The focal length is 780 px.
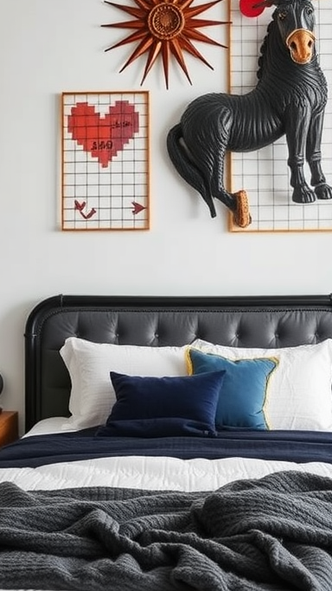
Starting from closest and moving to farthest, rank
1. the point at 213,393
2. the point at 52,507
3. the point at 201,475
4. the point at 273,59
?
the point at 52,507, the point at 201,475, the point at 213,393, the point at 273,59

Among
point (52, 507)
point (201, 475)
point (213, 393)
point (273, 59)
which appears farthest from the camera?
point (273, 59)

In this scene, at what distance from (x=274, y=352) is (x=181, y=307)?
50 cm

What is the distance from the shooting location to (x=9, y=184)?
3.68 meters

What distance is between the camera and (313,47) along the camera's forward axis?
11.5 feet

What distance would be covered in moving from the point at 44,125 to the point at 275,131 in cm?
108

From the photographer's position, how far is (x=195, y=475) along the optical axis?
7.88 feet

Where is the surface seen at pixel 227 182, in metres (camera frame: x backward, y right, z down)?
(-3.62, 0.29, -0.53)

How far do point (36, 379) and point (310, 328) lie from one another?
4.17ft

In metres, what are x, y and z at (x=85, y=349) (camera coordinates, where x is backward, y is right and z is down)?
(-3.36, -0.35, 0.23)

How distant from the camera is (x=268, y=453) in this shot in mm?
2656

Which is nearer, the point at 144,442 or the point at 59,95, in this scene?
the point at 144,442

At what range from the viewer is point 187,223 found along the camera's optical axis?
3641 millimetres

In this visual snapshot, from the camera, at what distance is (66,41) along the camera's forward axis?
12.0ft

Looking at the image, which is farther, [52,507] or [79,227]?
[79,227]

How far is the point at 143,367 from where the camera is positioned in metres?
3.28

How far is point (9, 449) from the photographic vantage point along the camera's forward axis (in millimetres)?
2766

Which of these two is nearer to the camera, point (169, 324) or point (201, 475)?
point (201, 475)

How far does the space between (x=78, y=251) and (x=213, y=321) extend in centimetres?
72

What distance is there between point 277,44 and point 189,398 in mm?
1680

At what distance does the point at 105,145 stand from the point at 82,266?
1.88 ft

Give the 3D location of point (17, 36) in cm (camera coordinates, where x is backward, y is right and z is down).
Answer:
(-366, -70, -122)

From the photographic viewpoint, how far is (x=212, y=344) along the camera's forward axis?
340 centimetres
